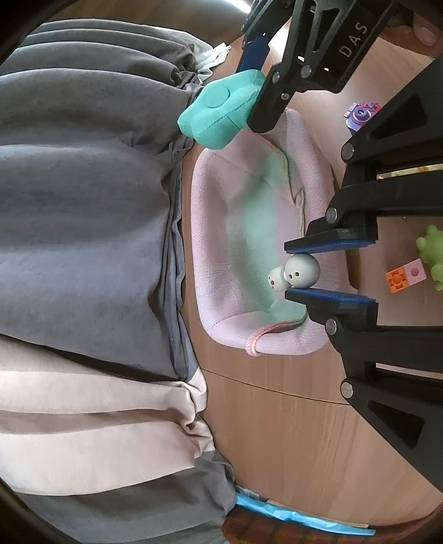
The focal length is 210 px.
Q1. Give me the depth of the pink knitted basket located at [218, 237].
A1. 9.7 inches

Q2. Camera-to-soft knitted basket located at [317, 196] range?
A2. 5.5 inches

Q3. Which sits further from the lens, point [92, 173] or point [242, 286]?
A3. Point [92, 173]

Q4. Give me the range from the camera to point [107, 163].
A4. 12.1 inches

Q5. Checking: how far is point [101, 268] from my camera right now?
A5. 12.9 inches

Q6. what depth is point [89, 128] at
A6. 11.5 inches

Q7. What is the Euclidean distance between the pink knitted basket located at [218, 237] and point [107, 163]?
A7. 11.3 inches

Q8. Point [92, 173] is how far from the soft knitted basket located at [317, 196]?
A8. 15.0 inches

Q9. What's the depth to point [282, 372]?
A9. 11.1 inches

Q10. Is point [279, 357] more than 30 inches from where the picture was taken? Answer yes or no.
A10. No

